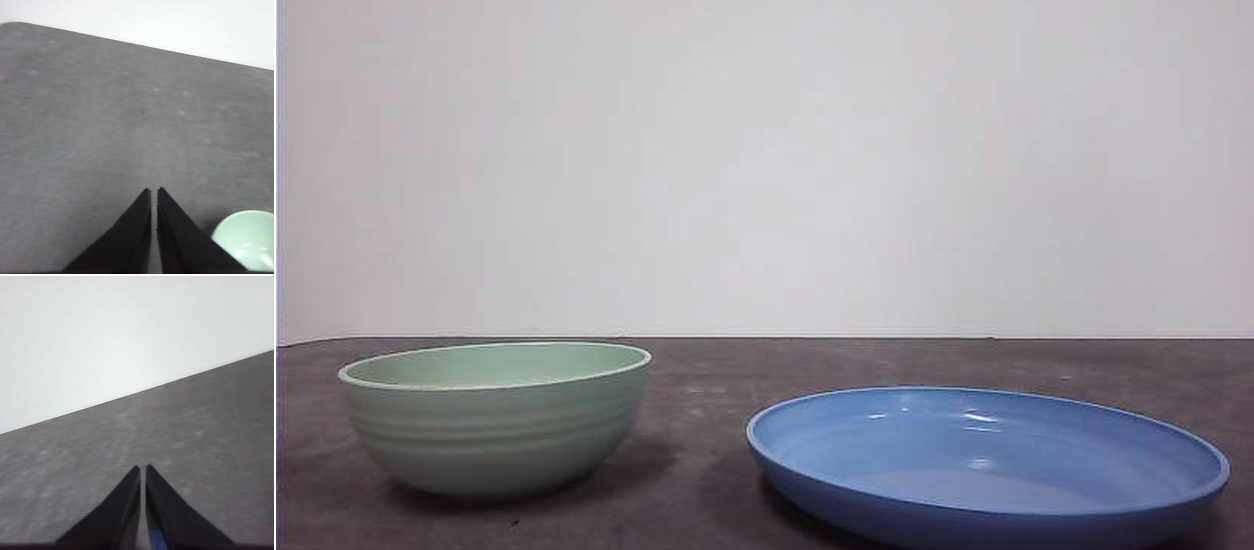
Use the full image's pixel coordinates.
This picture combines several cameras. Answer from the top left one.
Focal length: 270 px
sideways + vertical offset from gripper axis to the green bowl located at <272, 245>
(Unit: m) Leave out the unit. Count right and down as positive. +0.136, +0.164
From where this photo was taken, how far away is the green bowl located at <272, 245>? (Unit: m) Leave out the unit. 0.317
